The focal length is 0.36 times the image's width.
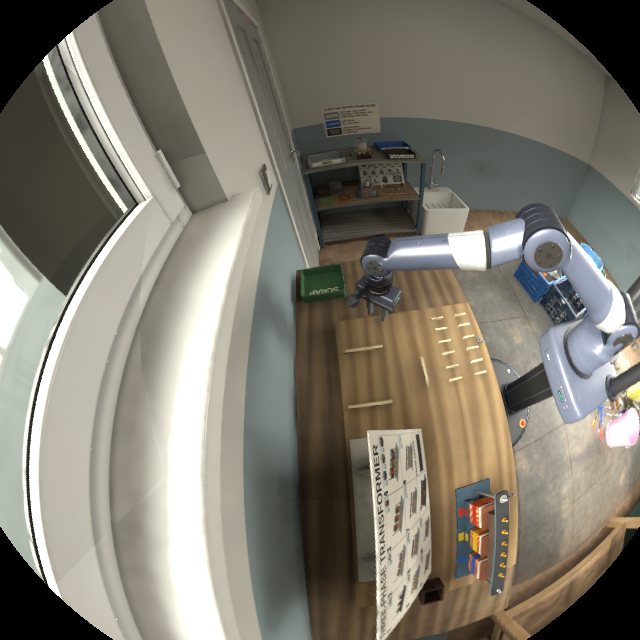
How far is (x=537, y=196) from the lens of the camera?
5.873 feet

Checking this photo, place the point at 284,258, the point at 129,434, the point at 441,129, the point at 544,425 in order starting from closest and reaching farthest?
the point at 129,434
the point at 284,258
the point at 544,425
the point at 441,129

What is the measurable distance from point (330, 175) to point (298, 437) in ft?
7.285

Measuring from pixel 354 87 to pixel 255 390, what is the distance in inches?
87.68

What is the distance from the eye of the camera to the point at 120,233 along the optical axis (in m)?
0.195

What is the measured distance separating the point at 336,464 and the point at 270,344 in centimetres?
34.9

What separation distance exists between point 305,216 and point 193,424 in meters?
1.649

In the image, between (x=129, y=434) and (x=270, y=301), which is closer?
(x=129, y=434)

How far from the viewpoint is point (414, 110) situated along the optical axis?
131.1cm

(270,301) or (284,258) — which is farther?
(284,258)

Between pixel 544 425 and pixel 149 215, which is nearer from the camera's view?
pixel 149 215

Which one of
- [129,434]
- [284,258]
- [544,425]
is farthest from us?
[544,425]

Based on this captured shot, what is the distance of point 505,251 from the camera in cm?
27.4

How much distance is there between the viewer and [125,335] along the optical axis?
21.6 cm

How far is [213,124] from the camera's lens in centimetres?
29.5

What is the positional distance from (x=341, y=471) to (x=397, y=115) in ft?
8.046

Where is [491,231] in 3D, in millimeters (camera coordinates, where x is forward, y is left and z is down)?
(289, -287, -148)

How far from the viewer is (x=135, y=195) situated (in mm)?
234

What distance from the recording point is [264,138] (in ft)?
2.023

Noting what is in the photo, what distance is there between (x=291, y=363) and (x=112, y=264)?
1.808 feet

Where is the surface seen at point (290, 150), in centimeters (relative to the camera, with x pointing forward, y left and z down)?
(124.2, 19.8, -113.9)

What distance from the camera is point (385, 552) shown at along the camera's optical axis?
0.651 feet

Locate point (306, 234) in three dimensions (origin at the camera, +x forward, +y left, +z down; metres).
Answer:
(1.471, 0.091, -0.576)
